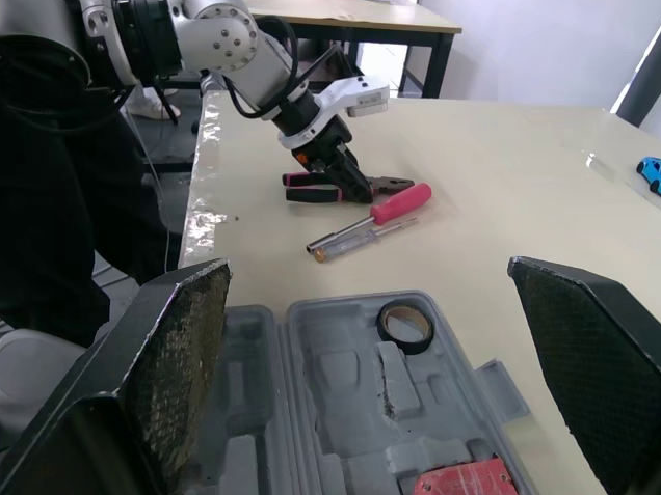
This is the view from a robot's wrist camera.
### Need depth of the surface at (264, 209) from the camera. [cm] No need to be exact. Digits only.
45

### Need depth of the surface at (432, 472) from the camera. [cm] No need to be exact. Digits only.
23

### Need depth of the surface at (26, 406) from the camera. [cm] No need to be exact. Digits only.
38

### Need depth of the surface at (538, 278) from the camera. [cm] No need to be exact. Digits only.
9

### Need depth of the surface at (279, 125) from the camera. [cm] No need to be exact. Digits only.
40

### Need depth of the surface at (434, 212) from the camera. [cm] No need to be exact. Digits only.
47

